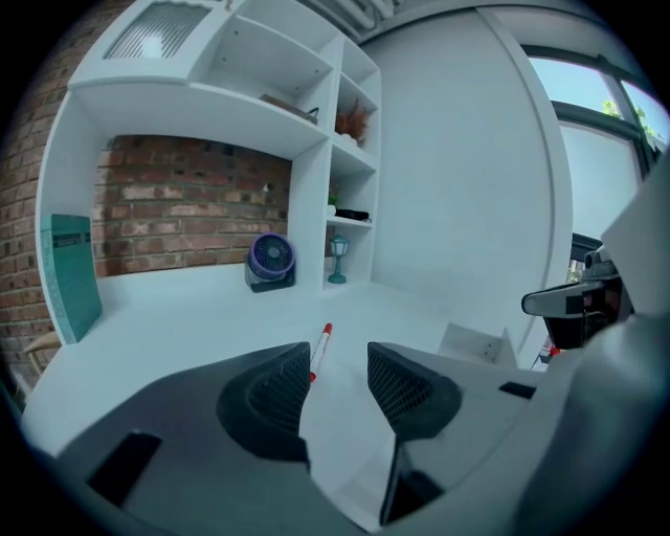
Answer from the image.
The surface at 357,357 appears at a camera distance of 9.6 inches.
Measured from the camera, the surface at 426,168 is 24.0 inches away.
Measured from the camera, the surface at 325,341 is 10.7 inches away.
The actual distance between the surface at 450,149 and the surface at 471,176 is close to 6.3 inches.
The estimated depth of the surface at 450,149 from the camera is 20.4 inches.
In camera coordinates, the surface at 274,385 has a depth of 2.5 inches.
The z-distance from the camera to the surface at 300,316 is 14.3 inches.
